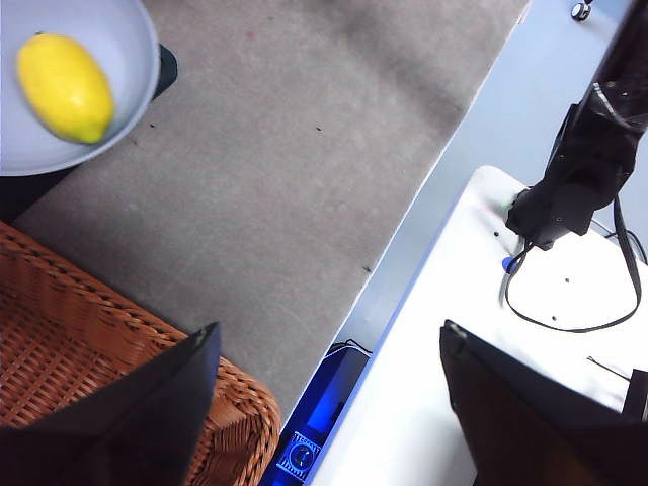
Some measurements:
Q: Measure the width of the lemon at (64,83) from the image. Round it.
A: 6cm
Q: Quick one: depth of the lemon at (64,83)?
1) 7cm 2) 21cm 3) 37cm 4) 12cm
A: 3)
